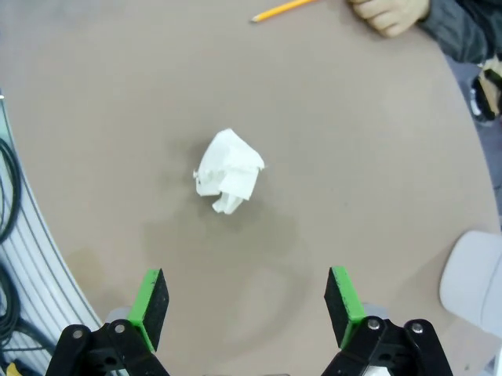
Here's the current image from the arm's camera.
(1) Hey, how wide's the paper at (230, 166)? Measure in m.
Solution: ~0.06 metres
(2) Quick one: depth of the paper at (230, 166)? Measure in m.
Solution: ~0.26 metres
